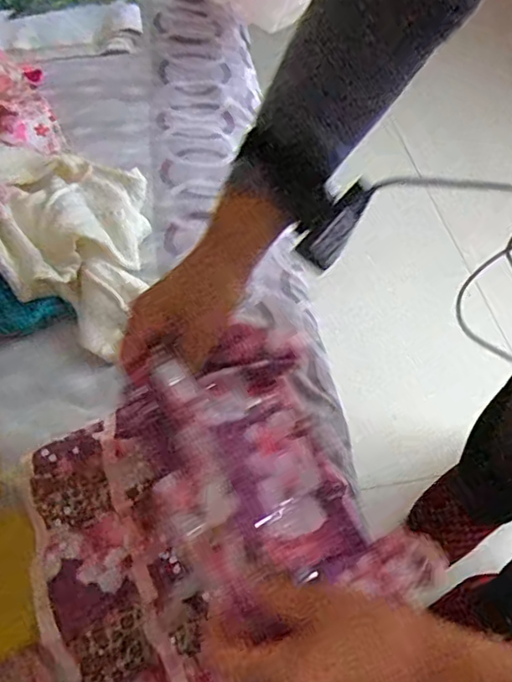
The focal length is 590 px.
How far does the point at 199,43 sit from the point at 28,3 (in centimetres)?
29.9

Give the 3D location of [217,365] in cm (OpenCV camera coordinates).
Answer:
(-2.8, 1.9, 43.5)

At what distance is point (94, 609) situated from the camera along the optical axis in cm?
42.0

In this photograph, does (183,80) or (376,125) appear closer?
(376,125)

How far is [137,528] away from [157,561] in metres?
0.033

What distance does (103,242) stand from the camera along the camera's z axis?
0.597 metres

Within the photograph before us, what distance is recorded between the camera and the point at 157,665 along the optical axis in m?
0.396

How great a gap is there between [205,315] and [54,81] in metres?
0.630

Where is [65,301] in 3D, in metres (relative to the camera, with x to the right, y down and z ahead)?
(-0.186, -0.038, 0.591)

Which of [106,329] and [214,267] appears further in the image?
[106,329]

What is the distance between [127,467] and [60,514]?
0.215 ft

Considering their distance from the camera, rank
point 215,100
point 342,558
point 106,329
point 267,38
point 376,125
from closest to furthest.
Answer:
point 342,558 → point 376,125 → point 106,329 → point 215,100 → point 267,38

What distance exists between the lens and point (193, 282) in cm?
42.3

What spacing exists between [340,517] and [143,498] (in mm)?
155

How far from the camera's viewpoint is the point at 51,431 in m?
0.545

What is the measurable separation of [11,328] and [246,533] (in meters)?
0.345

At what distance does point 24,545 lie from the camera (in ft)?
1.556

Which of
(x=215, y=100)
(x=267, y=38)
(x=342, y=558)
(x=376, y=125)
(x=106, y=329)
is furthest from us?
(x=267, y=38)

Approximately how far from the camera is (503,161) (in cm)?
56.3

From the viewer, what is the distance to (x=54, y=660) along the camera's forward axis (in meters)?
0.414

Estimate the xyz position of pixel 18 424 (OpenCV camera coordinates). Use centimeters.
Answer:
(-21.9, 7.8, 54.9)

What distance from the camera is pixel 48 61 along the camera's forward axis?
92.3cm
